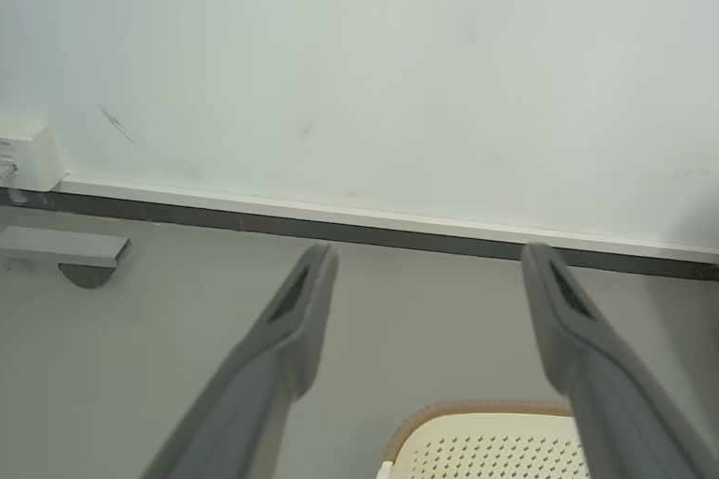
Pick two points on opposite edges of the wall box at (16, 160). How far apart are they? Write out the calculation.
Physical size ~ 10.5 cm
Opposite edges: (14, 189), (19, 119)
Size in pixels = sqrt((19 - 14)**2 + (189 - 119)**2) = 70 px
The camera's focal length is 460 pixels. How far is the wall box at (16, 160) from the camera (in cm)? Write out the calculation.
Depth = focal length * physical size / size in pixels = 460 * 10.5 / 70 = 69.0 cm
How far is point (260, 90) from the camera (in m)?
0.621
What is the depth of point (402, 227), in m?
0.756
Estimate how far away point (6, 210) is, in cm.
71.7
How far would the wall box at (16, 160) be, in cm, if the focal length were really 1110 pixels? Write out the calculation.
Depth = focal length * physical size / size in pixels = 1110 * 10.5 / 70 = 166.5 cm
